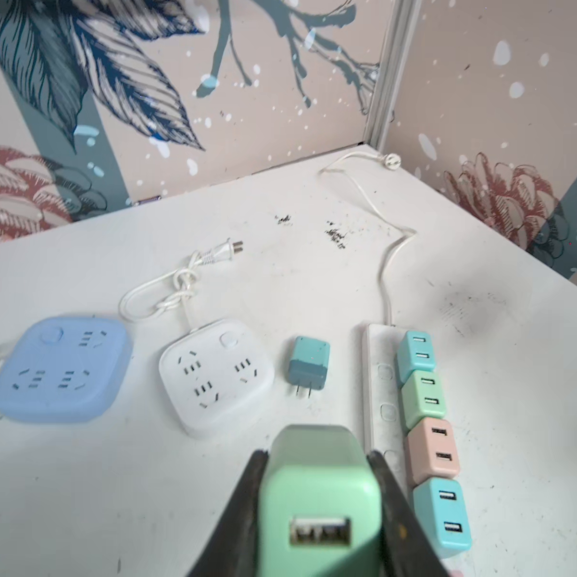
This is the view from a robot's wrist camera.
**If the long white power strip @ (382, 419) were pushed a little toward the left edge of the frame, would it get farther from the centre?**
No

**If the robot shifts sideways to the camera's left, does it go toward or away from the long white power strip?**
Away from

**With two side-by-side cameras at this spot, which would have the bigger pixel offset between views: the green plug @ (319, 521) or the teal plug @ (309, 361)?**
The green plug

